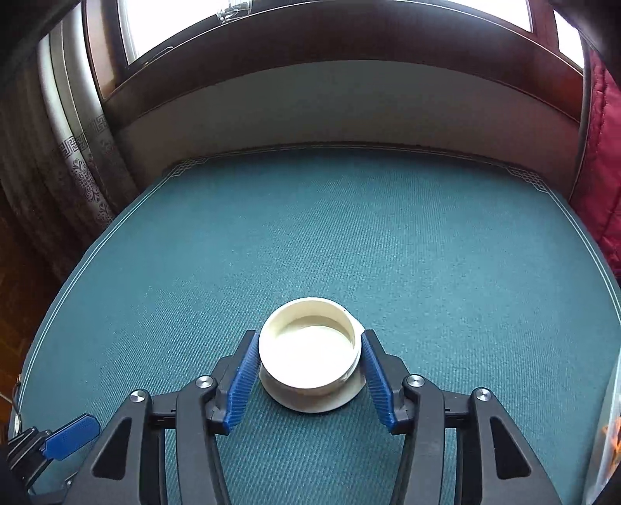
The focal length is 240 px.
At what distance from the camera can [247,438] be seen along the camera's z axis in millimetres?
105

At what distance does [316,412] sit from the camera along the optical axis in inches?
4.42

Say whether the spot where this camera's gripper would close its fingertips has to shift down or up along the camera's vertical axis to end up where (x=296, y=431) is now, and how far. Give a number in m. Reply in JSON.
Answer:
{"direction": "down", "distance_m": 0.047}

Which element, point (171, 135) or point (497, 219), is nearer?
point (497, 219)

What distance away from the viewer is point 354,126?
34.0 cm

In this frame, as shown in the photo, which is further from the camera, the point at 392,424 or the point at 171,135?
the point at 171,135

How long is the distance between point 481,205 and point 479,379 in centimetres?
19.6

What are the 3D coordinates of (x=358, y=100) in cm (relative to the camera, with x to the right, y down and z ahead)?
(7.4, -27.3, 30.2)

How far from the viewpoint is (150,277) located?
201 millimetres

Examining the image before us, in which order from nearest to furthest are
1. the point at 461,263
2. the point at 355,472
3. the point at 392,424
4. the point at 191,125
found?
the point at 392,424, the point at 355,472, the point at 461,263, the point at 191,125

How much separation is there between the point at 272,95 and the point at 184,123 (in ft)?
0.684

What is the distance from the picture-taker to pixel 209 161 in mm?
396

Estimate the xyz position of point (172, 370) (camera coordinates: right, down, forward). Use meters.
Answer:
(-0.096, 0.067, 0.135)

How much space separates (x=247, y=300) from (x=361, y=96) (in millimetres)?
347

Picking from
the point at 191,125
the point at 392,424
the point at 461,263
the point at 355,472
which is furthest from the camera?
the point at 191,125

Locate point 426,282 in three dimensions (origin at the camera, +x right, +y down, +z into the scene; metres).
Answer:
(0.082, 0.007, 0.158)

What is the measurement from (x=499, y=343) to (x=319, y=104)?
39.7 centimetres

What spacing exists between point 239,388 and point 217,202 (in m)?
0.253

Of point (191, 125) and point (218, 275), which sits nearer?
point (218, 275)

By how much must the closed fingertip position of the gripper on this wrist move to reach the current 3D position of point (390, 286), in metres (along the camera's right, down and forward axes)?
(0.054, -0.028, 0.032)

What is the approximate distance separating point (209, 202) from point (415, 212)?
9.61 inches

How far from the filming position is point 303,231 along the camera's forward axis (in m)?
0.212

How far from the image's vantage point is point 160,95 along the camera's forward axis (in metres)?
0.319

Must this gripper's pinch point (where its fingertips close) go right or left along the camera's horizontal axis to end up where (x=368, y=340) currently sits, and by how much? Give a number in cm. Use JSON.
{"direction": "right", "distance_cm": 2.5}

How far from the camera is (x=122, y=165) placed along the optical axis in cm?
45.5

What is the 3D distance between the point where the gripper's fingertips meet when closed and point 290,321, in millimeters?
16

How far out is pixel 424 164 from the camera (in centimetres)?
28.2
